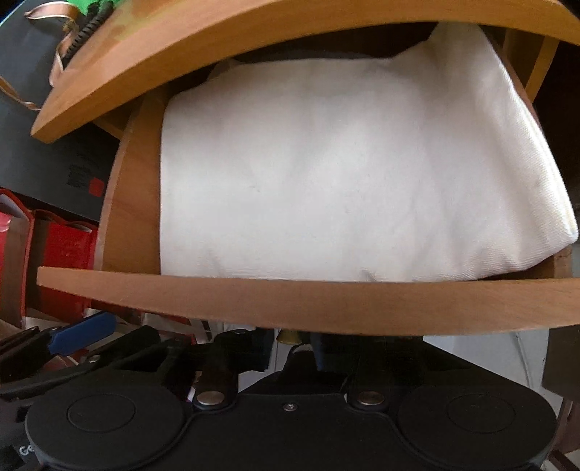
Query: distance from camera to the point at (328,218)?
A. 130.4 cm
B. 39.8 cm
C. 21.9 cm
D. 72.0 cm
Result: C
Query: How long would a straight line from the point at (252,248) to the point at (226,67) be?
A. 3.5 cm
B. 6.3 cm
C. 11.1 cm
D. 19.6 cm
Result: D
Query: Distance of the point at (133,109) from the lens?
A. 21.1 cm
B. 29.8 cm
Result: A
Query: I'd like the distance from the camera to the point at (154,203).
A. 2.5 cm
B. 5.3 cm
C. 23.7 cm
D. 11.2 cm
Result: C
Query: please estimate depth for the point at (116,124)
A. 9.2 cm
B. 13.9 cm
C. 21.0 cm
D. 31.8 cm
Result: C
Query: At what distance from the camera does the point at (274,204) appear?
A. 23.3 cm
B. 48.3 cm
Result: A
Query: depth from camera for the point at (226,67)
A. 8.4 cm
B. 22.3 cm
C. 13.7 cm
D. 5.1 cm
Result: B
